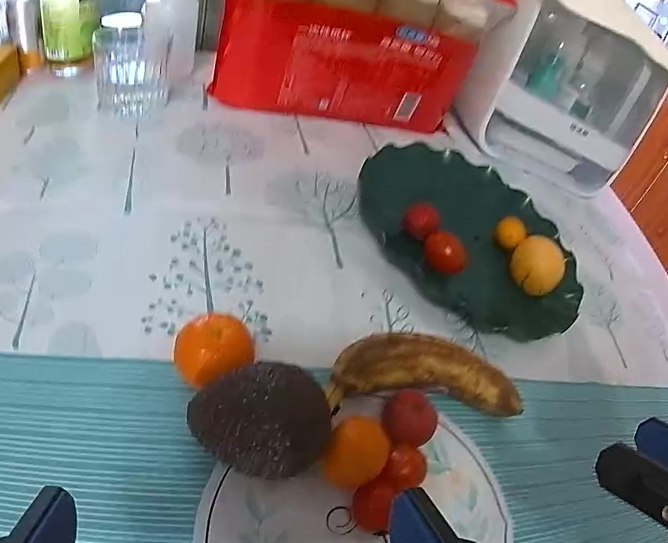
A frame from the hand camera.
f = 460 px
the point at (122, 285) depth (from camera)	11 in
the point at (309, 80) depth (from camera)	18 in
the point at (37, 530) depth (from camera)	3 in
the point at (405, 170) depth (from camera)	18 in
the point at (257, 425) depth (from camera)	8 in
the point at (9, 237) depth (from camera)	11 in
